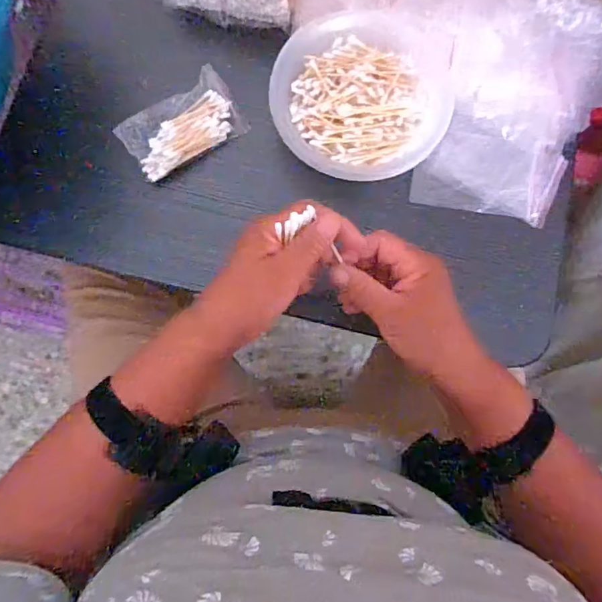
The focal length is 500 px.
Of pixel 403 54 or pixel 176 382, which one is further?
pixel 403 54

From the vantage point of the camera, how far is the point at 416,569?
263 mm

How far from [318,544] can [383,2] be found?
48.5cm

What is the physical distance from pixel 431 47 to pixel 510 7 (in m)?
0.079

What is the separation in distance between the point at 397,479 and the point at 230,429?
12.7 cm

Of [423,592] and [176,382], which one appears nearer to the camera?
[423,592]

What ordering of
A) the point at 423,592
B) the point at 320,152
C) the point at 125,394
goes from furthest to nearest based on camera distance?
the point at 320,152, the point at 125,394, the point at 423,592

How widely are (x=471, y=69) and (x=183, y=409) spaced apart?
41.2 centimetres

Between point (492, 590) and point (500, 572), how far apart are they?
0.047 feet

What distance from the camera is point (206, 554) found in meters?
0.255

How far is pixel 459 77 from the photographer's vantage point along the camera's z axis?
475mm

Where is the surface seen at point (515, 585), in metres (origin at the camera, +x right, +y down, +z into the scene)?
(0.107, 0.140, 0.263)

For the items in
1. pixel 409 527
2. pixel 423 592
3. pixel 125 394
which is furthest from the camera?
pixel 125 394

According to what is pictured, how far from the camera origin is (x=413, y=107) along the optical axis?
455 millimetres

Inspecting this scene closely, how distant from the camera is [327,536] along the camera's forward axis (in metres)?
0.272

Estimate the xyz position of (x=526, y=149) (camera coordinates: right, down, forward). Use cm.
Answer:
(22.9, -15.4, 49.5)

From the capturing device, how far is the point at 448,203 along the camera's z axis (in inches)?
20.18

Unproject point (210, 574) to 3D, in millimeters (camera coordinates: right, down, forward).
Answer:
(-42, 126, 245)

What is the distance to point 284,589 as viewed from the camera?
24.3cm

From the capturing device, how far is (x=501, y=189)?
50.0 cm

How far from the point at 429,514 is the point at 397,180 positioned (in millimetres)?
319

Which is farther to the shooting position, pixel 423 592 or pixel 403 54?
pixel 403 54

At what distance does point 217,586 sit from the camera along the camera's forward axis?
0.240 m
